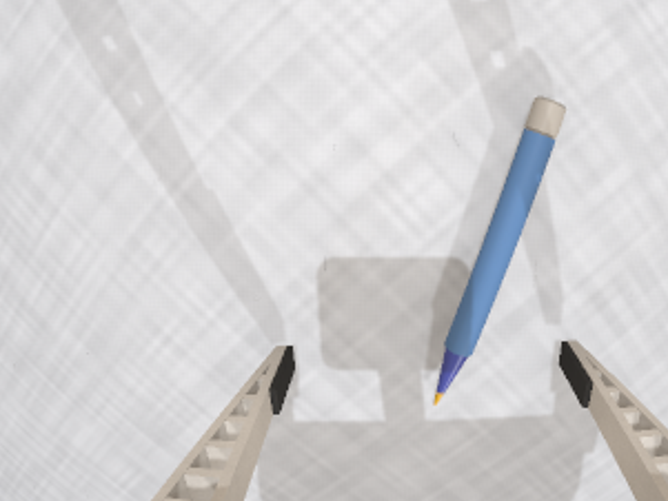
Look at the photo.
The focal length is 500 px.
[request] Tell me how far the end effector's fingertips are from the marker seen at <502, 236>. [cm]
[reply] Approximately 5.1cm.
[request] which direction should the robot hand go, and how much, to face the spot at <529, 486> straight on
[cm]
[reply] 5.0cm to the right / 7.5cm down.
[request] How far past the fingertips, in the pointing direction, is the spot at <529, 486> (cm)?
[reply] Approximately 0.8cm.
